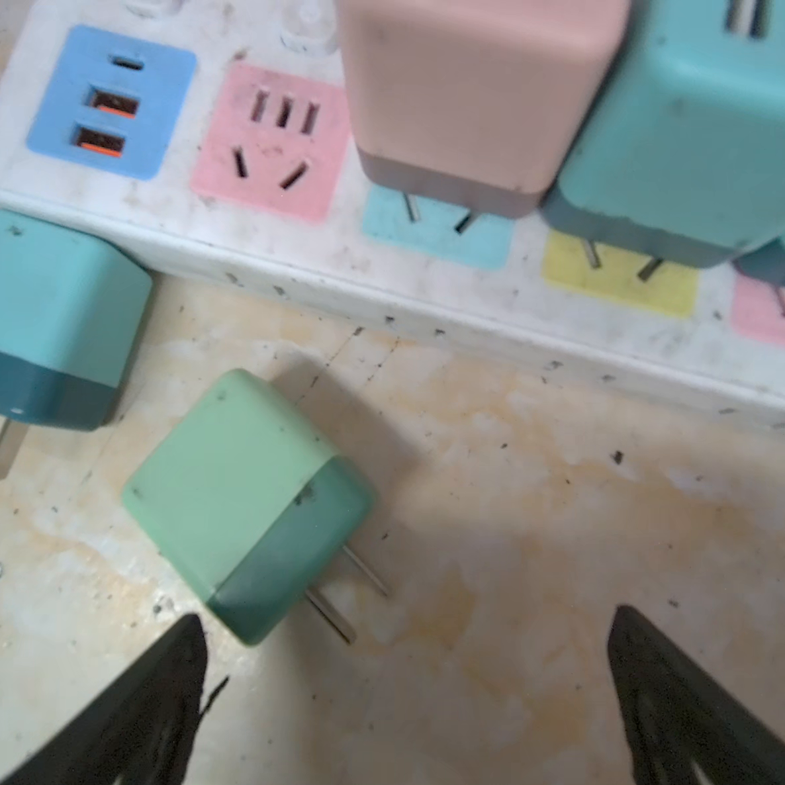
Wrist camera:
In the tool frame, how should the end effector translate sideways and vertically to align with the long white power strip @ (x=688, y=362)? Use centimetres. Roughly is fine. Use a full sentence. In the end effector's frame, pointing the fingers straight at the long white power strip @ (x=688, y=362) calls for a shift of 7 centimetres right and 5 centimetres up.
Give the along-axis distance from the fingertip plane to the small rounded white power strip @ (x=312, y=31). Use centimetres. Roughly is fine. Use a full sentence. The fingertips would draw level with the small rounded white power strip @ (x=312, y=31) after a forward move of 7 centimetres.
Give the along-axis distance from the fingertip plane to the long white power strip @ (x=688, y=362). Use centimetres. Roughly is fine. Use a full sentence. The fingertips would draw level with the long white power strip @ (x=688, y=362) after a forward move of 3 centimetres.
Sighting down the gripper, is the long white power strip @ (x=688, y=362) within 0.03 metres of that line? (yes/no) No.
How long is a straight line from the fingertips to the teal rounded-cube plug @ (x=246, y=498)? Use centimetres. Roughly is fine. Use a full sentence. Distance from the claw tips to the teal rounded-cube plug @ (x=246, y=498) is estimated at 5 centimetres.
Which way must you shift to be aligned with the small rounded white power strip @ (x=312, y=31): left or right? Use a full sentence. Relative to my fingers, the small rounded white power strip @ (x=312, y=31) is on my left.
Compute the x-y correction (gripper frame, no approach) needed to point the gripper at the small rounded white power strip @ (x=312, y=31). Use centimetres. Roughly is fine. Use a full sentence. To center the small rounded white power strip @ (x=312, y=31) on the tool axis, the gripper moves 2 centimetres left and 11 centimetres up.
